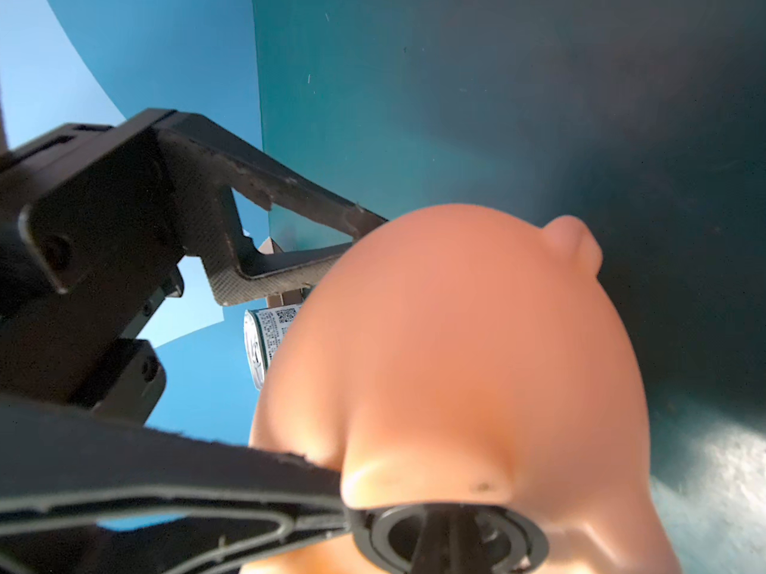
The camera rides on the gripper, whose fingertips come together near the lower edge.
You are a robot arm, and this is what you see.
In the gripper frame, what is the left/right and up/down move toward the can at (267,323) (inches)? 6.0in to the left / 3.1in down.
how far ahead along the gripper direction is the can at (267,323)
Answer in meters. 0.247m.
